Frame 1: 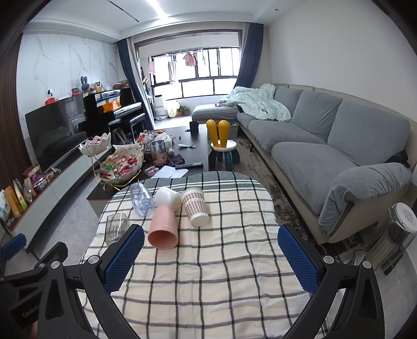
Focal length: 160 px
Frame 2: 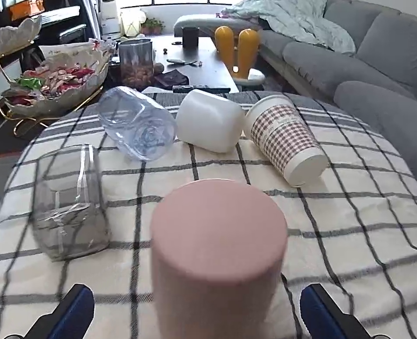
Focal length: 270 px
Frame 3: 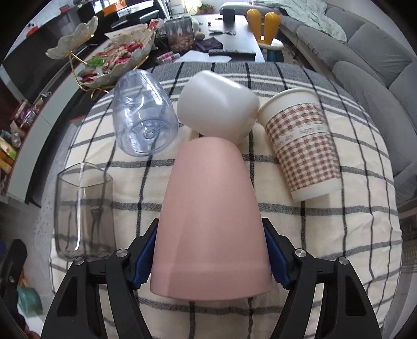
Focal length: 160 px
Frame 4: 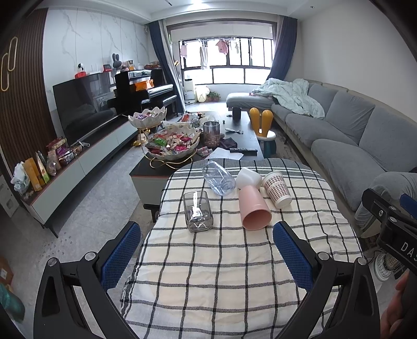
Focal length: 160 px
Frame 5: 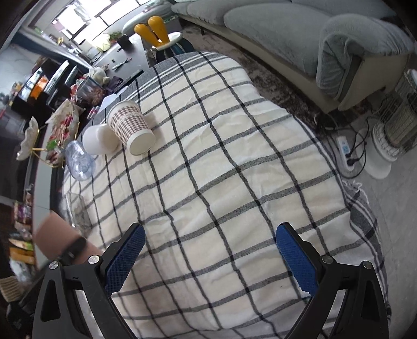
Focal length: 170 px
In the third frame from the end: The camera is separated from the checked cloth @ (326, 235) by 13 centimeters.
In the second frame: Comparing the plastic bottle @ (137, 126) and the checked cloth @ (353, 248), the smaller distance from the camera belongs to the checked cloth.
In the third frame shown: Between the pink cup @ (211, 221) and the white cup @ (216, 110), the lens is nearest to the pink cup.
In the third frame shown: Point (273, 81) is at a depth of 21 centimeters.
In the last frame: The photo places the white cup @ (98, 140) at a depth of 26 centimeters.
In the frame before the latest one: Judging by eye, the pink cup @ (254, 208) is 33 centimeters from the camera.
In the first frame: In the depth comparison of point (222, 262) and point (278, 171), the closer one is point (222, 262).
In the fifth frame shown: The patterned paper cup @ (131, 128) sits 23 centimeters from the camera.
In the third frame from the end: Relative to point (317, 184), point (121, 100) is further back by 4 centimeters.
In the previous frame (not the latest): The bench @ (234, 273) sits 28 centimeters from the camera.
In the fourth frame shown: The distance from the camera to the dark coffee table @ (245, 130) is 114 centimeters.
